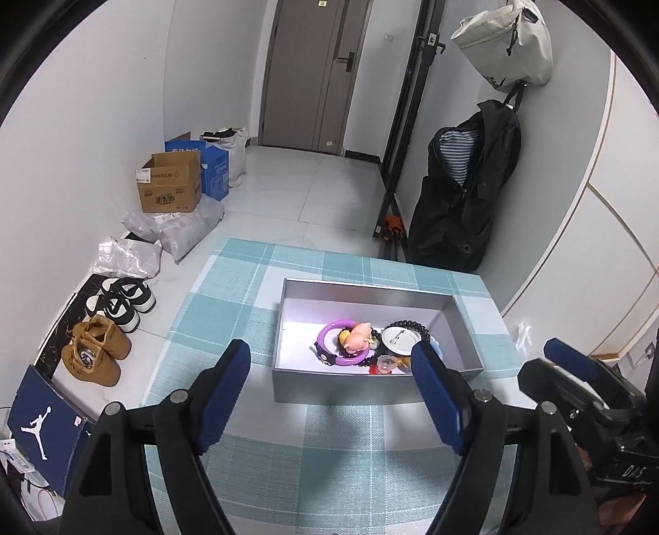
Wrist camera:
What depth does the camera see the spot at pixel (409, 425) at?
20.2 centimetres
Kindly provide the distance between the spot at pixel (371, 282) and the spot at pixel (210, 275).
21.6 centimetres
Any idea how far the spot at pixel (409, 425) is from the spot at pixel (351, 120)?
247.1 centimetres
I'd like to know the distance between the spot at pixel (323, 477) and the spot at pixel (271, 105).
263.5 centimetres
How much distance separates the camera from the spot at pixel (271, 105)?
196.6 centimetres
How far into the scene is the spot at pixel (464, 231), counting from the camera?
50.3 centimetres
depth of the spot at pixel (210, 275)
30.0 centimetres
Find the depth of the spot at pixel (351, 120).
204.4 centimetres
